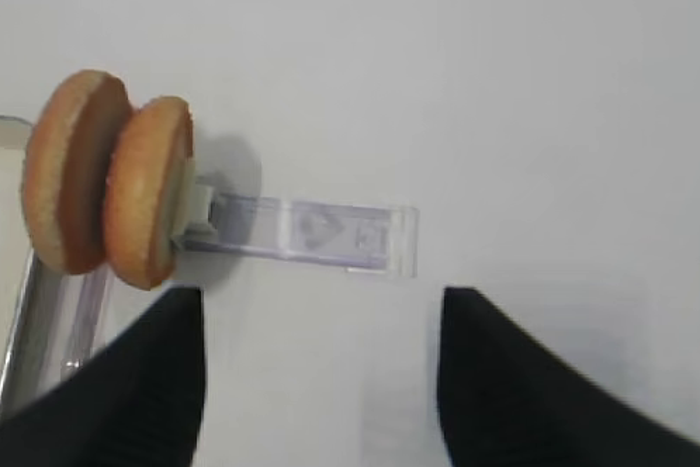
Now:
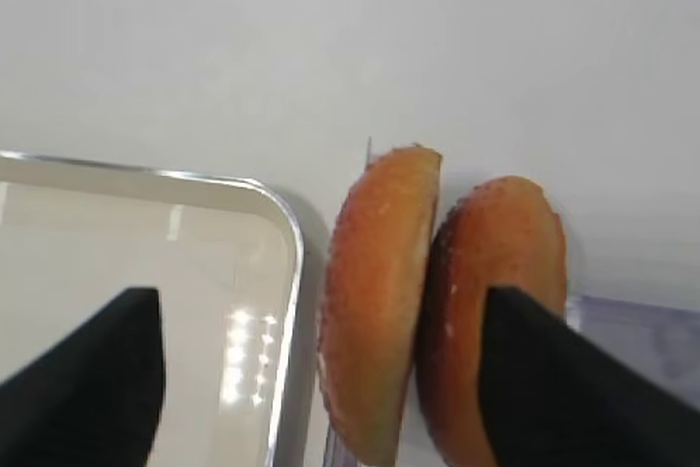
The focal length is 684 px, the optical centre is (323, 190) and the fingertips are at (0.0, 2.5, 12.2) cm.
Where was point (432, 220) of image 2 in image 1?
[88, 104]
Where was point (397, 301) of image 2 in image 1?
[53, 146]
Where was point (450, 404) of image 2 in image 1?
[108, 233]
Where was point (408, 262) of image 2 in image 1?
[62, 124]
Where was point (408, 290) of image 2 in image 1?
[59, 139]
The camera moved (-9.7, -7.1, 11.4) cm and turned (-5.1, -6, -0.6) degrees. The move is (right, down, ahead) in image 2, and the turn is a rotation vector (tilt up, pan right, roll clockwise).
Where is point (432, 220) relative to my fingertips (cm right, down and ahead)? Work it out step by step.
Same point in image 1: (88, 104)
Lens distortion: small
Corrected for the turn = (88, 104) rotated by (5.1, 6, 0.6) degrees = (164, 43)
Parallax in x = 164 − 432 = -268 px
Pixels from centre = 164 − 323 = -159 px
Depth = (focal length × move right − pixels from centre × move ahead) / parallax = (684 × (-9.7) − (-159) × 11.4) / (-268) = (-6634.8 − (-1812.6)) / (-268) = -4822.2 / (-268) = 18.0 cm
Right of the camera = (x − centre x) × depth / focal length = (432 − 323) × 18.0 / 684 = 2.9 cm
Down from the camera = (y − centre y) × depth / focal length = (220 − 190) × 18.0 / 684 = 0.8 cm
From the fingertips = (right, down, depth) − fingertips = (2.9, 0.8, 18.0) − (0.0, 2.5, 12.2) = (2.9, -1.7, 5.8) cm
Between the fingers? no
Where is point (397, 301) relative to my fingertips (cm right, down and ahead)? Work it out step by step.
Same point in image 1: (53, 146)
Lens distortion: small
Corrected for the turn = (53, 146) rotated by (5.1, 6, 0.6) degrees = (131, 85)
Parallax in x = 131 − 397 = -266 px
Pixels from centre = 131 − 323 = -192 px
Depth = (focal length × move right − pixels from centre × move ahead) / parallax = (684 × (-9.7) − (-192) × 11.4) / (-266) = (-6634.8 − (-2188.8)) / (-266) = -4446 / (-266) = 16.7 cm
Right of the camera = (x − centre x) × depth / focal length = (397 − 323) × 16.7 / 684 = 1.8 cm
Down from the camera = (y − centre y) × depth / focal length = (301 − 190) × 16.7 / 684 = 2.7 cm
From the fingertips = (right, down, depth) − fingertips = (1.8, 2.7, 16.7) − (0.0, 2.5, 12.2) = (1.8, 0.2, 4.5) cm
Between the fingers? no
